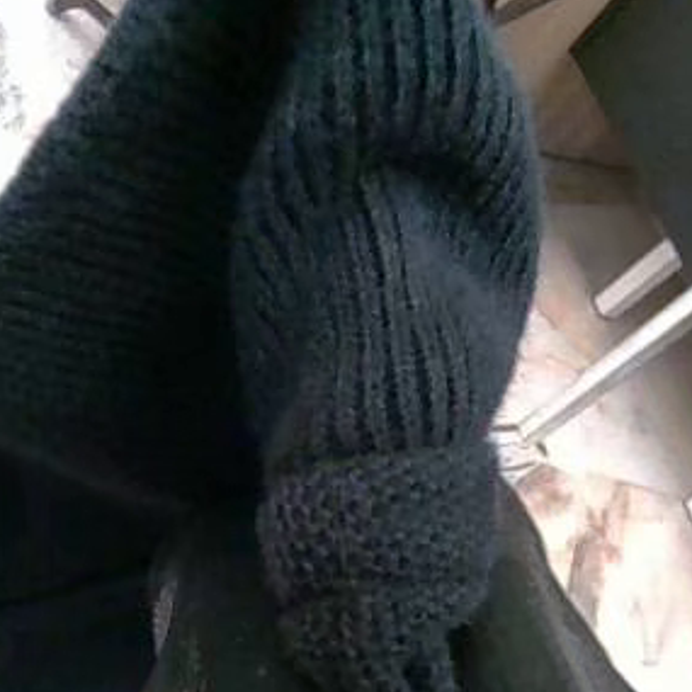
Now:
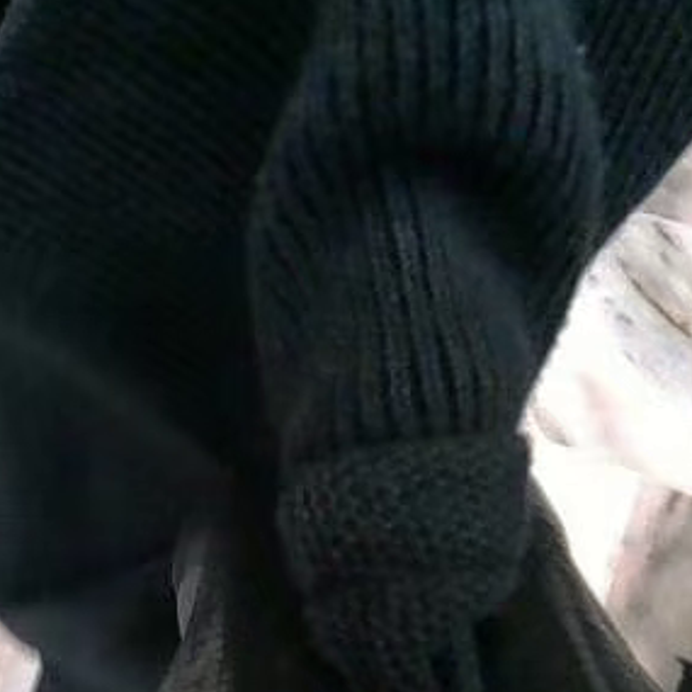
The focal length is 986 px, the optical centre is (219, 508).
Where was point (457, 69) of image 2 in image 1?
on the gripper
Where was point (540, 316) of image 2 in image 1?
on the gripper
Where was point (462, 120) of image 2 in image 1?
on the gripper
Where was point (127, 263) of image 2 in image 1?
moved
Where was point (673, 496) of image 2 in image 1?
out of view
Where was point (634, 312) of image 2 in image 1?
out of view
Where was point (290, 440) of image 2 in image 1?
on the gripper
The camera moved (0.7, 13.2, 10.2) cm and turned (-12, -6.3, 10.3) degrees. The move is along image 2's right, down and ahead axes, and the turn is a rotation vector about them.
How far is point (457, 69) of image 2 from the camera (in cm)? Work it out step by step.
In image 1: it moves with the camera, so can't triangulate
Depth by eye ≈ 5.6 cm
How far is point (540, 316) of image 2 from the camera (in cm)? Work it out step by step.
In image 1: it moves with the camera, so can't triangulate
Depth by eye ≈ 6.5 cm
